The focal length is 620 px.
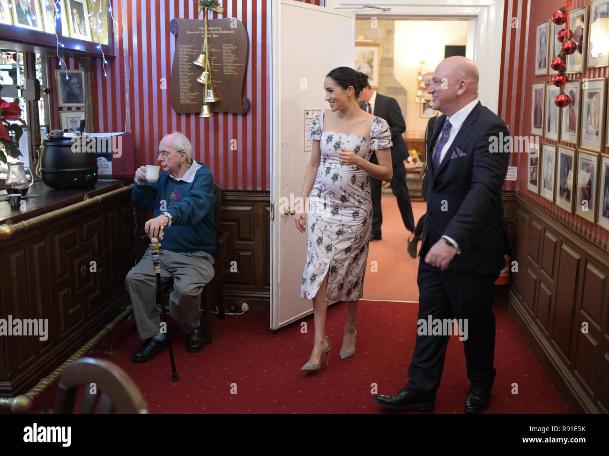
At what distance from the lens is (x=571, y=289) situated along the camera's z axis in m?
3.27

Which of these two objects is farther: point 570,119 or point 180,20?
point 180,20

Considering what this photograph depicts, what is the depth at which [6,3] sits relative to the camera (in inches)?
131

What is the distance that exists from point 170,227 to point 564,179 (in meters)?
2.38

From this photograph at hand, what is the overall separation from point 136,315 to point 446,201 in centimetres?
201

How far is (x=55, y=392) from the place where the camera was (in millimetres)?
3299

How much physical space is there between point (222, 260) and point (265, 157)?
0.87m

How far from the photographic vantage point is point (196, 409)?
3.15 m

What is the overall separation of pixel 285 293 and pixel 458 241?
75.4 inches

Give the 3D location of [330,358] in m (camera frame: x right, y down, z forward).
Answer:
(0.16, 0.81, 3.84)

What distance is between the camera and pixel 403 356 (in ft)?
12.7

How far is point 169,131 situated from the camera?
4613 mm

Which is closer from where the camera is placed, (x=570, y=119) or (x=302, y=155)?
(x=570, y=119)

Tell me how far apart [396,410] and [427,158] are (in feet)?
4.20

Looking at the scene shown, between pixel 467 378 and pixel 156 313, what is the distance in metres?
1.90

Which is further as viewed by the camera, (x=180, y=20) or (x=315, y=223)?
(x=180, y=20)

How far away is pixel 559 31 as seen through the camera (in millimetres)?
3543

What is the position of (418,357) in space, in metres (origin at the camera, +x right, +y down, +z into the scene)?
(0.57, 0.65, 3.09)

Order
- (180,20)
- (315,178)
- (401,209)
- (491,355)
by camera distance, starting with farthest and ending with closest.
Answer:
(401,209) → (180,20) → (315,178) → (491,355)

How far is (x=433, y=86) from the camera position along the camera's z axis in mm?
2830

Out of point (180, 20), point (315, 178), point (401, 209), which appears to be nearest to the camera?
point (315, 178)

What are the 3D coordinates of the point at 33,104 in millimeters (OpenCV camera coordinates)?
(-1846, -837, 4219)

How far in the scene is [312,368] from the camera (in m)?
3.54
